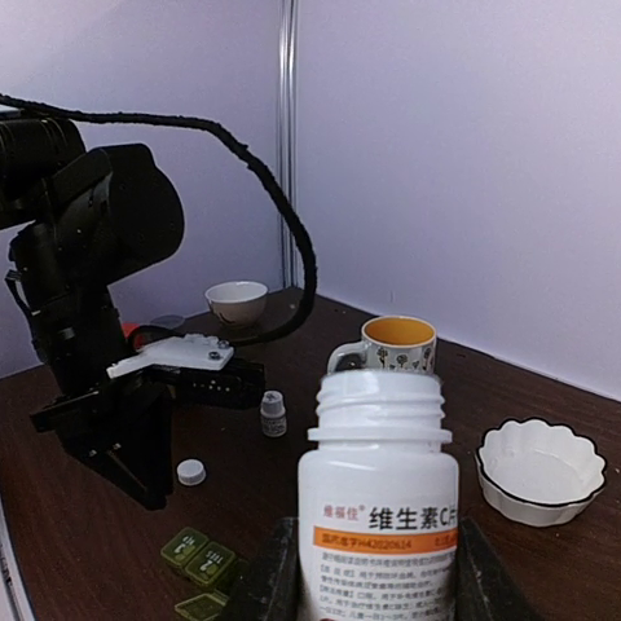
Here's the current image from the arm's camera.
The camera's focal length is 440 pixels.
Aligning the claw with the orange label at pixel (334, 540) in the end effector's frame takes 1 cm left and 2 cm up.
The approach depth from the fingertips to the small white vial at pixel (273, 414) is about 34 cm.
Of the white scalloped bowl at pixel (541, 471) and the white plastic bottle at pixel (381, 481), the one with less distance to the fingertips is the white plastic bottle.
Relative to the end effector, the small white vial at pixel (273, 414) falls on the left.
